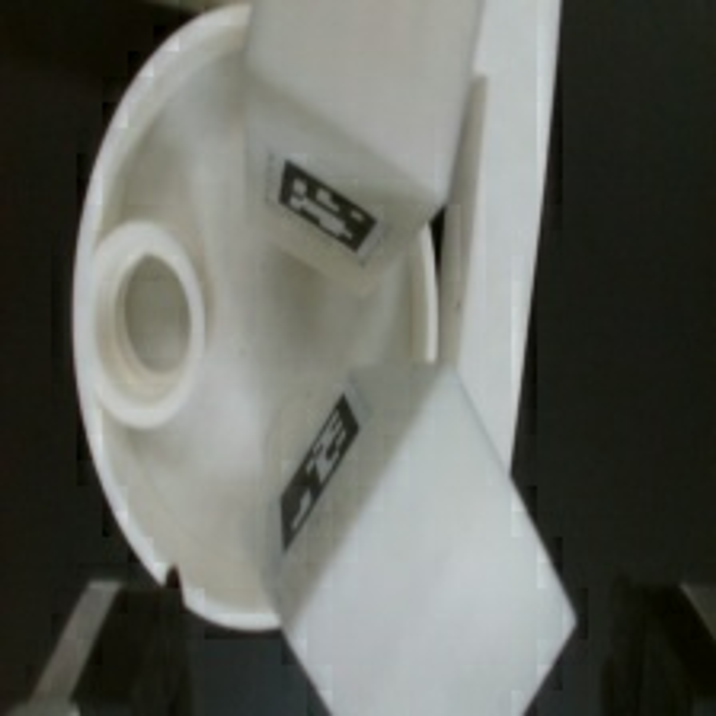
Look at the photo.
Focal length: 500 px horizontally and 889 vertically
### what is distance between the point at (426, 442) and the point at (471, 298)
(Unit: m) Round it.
0.08

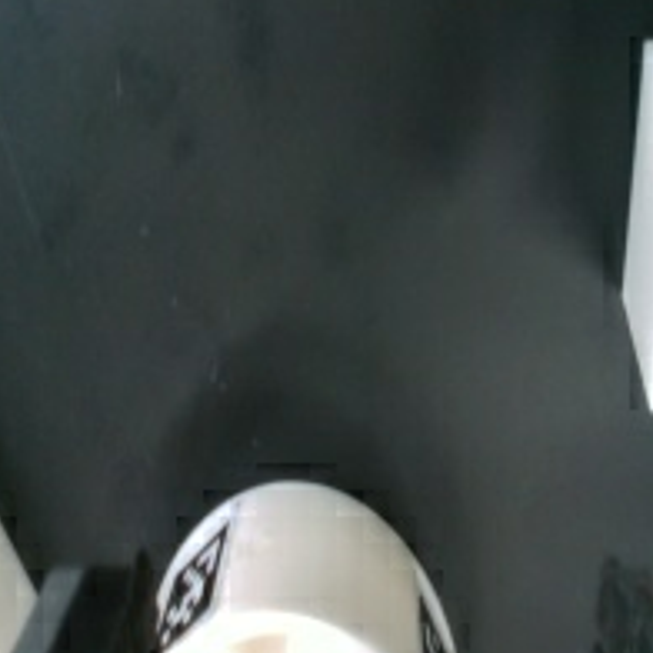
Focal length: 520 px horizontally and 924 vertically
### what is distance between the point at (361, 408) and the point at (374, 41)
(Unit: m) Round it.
0.05

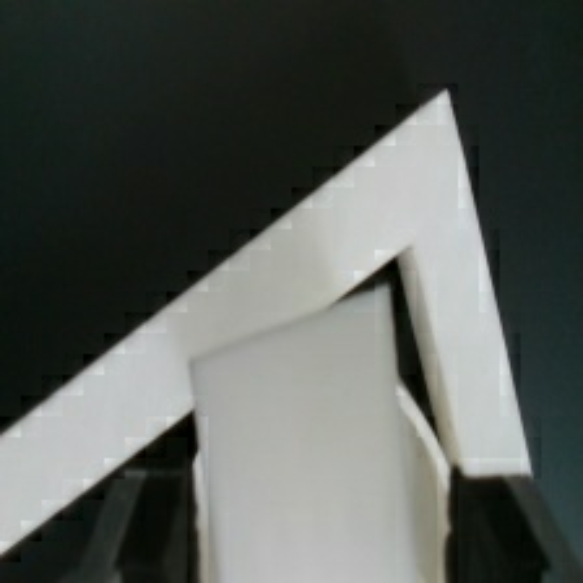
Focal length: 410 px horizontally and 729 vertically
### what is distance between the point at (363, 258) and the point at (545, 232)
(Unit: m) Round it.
0.08

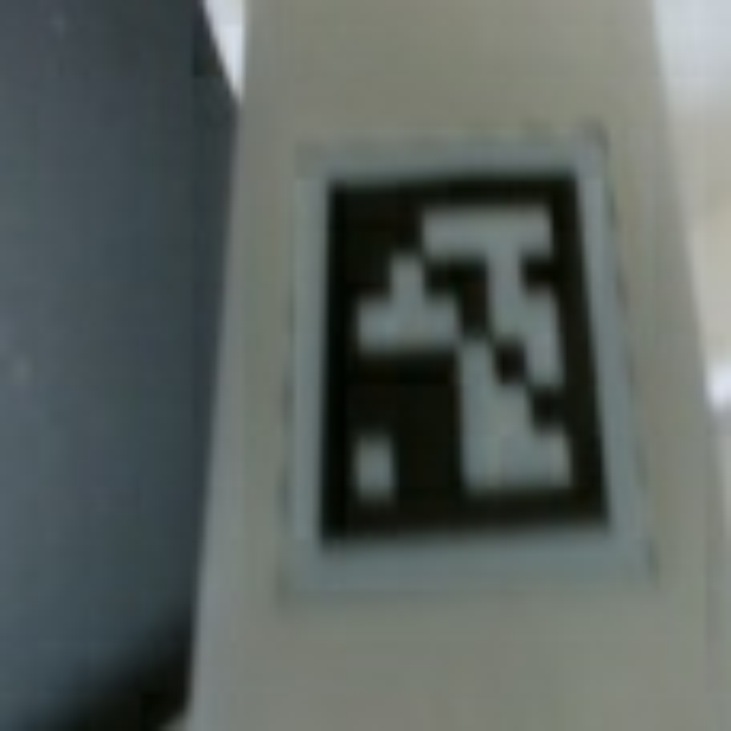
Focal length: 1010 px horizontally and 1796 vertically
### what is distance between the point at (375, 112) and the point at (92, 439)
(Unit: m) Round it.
0.09

